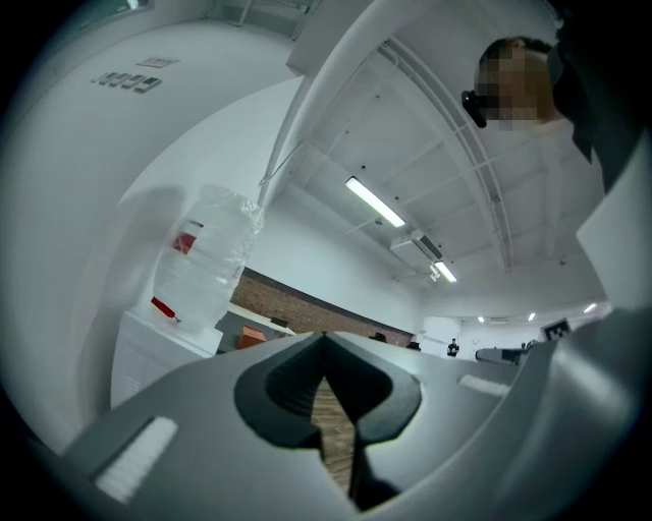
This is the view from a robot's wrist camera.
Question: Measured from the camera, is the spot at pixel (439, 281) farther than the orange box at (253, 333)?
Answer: yes

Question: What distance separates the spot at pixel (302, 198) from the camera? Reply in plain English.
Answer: 288 cm from the camera.

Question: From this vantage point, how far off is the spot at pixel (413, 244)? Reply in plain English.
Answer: It's roughly 249 cm from the lens.

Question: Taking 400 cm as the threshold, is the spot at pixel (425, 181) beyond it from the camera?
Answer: no

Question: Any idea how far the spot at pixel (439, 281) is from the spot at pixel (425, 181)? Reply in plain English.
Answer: My estimate is 344 cm.

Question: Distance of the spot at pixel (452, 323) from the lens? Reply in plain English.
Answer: It's about 478 cm away.

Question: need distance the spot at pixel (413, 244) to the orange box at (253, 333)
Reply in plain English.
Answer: ~272 cm

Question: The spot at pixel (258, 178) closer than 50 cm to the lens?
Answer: no

